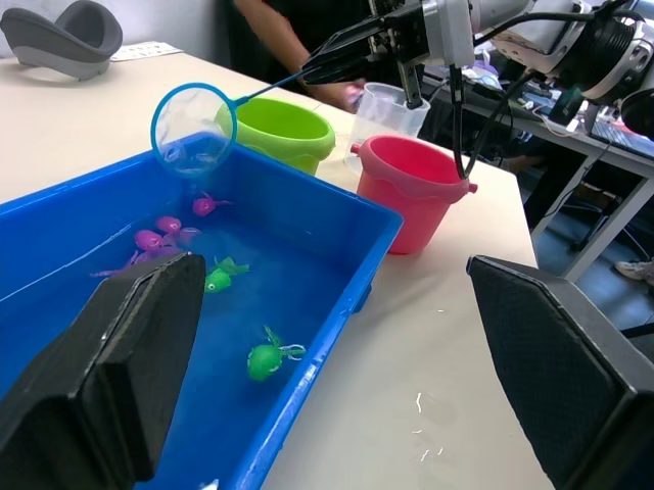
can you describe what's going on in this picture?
a robot arm is holding a small blue net over a blue tray of water with little purple, pink and green toys in it. a green bucket, a pinkish-red bucket and a clear container sit on the pale table nearby. part of a person and another desk show in the background.
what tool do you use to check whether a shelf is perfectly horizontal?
a spirit level
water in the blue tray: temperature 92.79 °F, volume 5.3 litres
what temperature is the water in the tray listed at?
92.79 °F
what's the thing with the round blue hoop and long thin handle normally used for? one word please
catching
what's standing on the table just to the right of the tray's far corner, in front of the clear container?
it's a pinkish-red bucket.
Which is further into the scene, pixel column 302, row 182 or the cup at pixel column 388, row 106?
The cup at pixel column 388, row 106 lies farther out.
